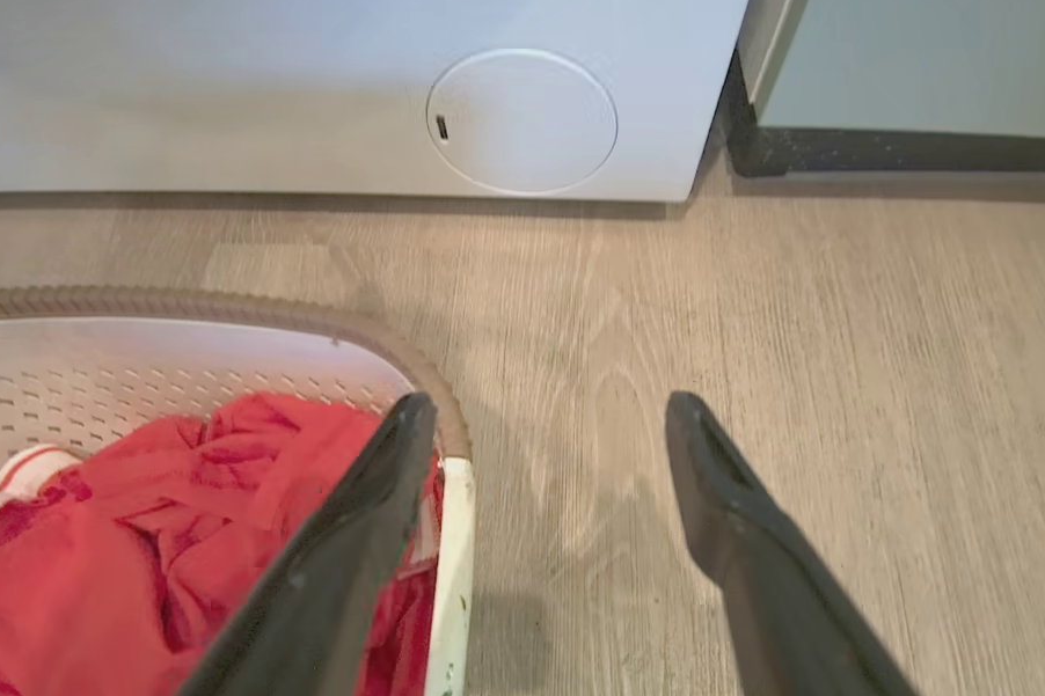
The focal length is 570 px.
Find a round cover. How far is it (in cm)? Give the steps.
Pixel: (521, 122)
Edges: (429, 121), (616, 121)
Apparent size = 616 - 429 = 187 px
Physical size: about 10.7 cm
Distance from the camera = focal length * physical size / apparent size = 570 * 10.7 / 187 = 32.6 cm
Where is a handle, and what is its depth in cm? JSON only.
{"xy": [453, 571], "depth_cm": 16.8}
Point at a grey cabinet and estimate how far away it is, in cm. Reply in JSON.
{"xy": [1020, 15], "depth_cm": 26.7}
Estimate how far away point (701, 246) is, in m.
0.410
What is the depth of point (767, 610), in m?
0.068
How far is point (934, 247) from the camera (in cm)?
40.6
